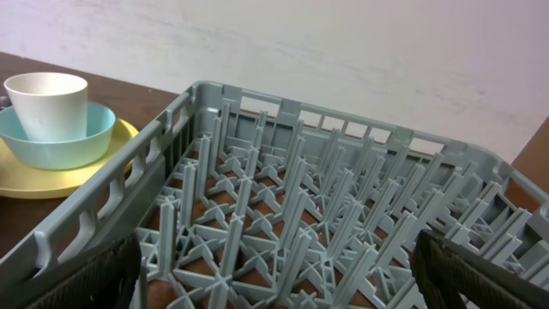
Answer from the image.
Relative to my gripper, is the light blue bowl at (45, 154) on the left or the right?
Left
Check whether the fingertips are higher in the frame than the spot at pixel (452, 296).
Yes
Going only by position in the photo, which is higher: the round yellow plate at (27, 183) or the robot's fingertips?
The round yellow plate at (27, 183)
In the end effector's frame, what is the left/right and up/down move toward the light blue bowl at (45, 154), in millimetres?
248 mm to the left, 55 mm down
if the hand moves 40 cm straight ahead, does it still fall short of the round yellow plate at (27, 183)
No
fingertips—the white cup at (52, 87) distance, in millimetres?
389 mm
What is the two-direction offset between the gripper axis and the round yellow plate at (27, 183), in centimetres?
26.4 cm to the left, 8.1 cm down
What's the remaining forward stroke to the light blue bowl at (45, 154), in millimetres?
198 mm
